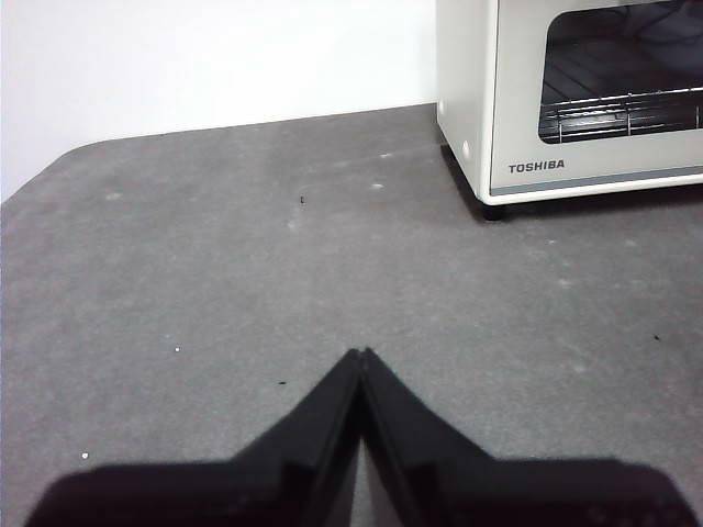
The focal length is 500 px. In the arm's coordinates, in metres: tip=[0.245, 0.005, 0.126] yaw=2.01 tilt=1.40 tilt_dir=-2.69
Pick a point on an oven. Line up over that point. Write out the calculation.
Oven: pixel (571, 99)
Going straight down, the gripper lands: below the image
Error right in the image ≈ 0.147 m
Error up in the image ≈ 0.266 m
Image right, in the arm's axes = (cos(yaw), sin(yaw)) = (cos(2.01), sin(2.01)) = (-0.425, 0.905)
Image up, in the arm's axes = (-sin(yaw), cos(yaw)) = (-0.905, -0.425)
Move = error right * image right + error up * image up = 0.147 * (-0.425, 0.905) + 0.266 * (-0.905, -0.425) = (-0.303, 0.020) m
Target = tip + move = (0.245, 0.005) + (-0.303, 0.020) = (-0.058, 0.025) m
Length of the move = sqrt((-0.303)^2 + 0.020^2) = 0.304 m
Lined up already (within 0.02 m)? 0.304 >= 0.02, so no
